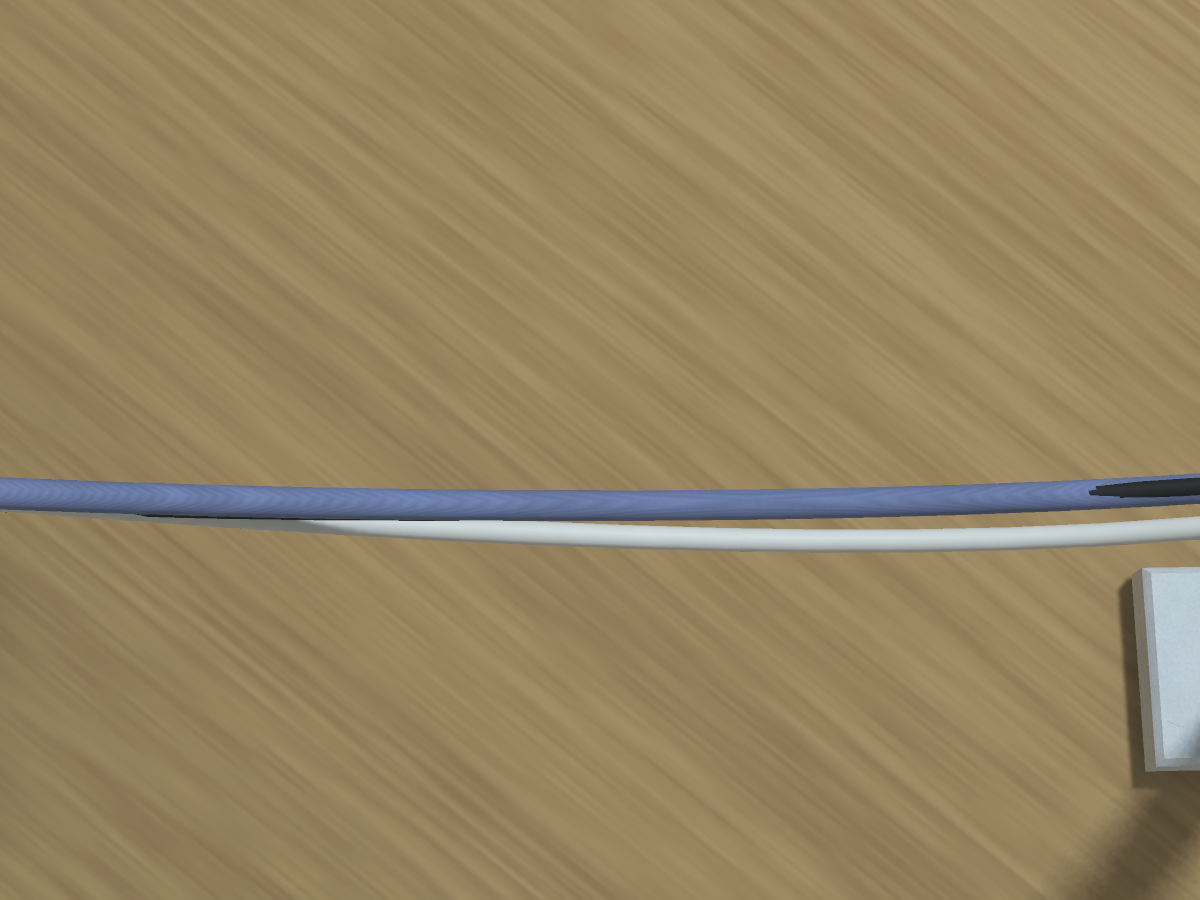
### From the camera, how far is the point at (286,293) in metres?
0.880 m.

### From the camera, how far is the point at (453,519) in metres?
0.614 m.

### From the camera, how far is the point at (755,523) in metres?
0.878 m.

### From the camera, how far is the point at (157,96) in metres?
0.888 m.

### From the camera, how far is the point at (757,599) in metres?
0.873 m.

